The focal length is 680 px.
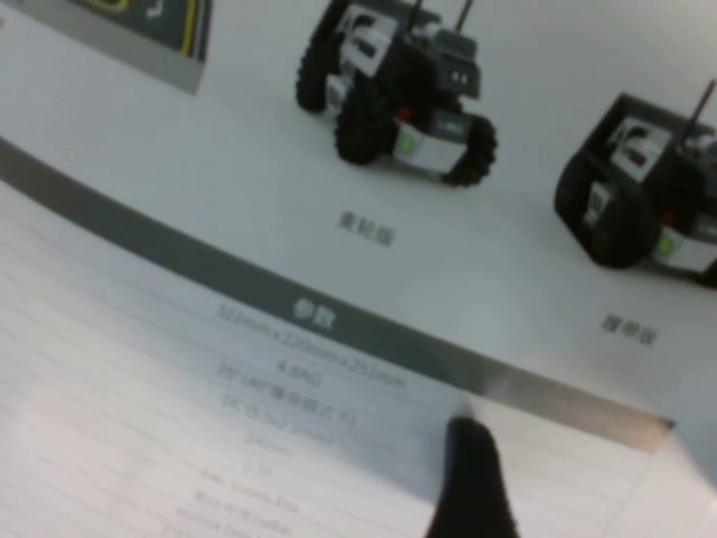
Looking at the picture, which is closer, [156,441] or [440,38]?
[440,38]

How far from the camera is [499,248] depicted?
12.0cm

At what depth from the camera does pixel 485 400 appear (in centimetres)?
12.6

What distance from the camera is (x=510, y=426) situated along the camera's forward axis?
12.7 cm

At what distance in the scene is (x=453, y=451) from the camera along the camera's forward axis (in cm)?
10.2

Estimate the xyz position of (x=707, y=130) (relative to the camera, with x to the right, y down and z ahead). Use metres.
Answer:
(0.056, -0.024, 0.109)

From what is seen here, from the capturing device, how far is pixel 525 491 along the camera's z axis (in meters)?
0.130

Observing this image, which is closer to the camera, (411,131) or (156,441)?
(411,131)

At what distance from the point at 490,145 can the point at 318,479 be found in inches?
2.80

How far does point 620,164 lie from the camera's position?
0.371 feet

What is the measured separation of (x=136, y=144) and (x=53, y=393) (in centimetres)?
5.4

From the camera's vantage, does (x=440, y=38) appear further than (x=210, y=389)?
No

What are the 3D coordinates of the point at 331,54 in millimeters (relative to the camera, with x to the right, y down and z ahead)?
(-4, -38, 114)

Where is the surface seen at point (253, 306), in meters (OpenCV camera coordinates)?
(-0.019, 0.004, 0.128)

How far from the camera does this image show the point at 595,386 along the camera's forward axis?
123 millimetres

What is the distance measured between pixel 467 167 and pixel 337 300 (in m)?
0.034

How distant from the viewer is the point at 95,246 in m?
0.131

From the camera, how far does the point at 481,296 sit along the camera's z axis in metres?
0.122

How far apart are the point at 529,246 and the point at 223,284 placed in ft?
0.185

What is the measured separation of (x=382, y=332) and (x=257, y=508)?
0.046 meters

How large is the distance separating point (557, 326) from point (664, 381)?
21 mm
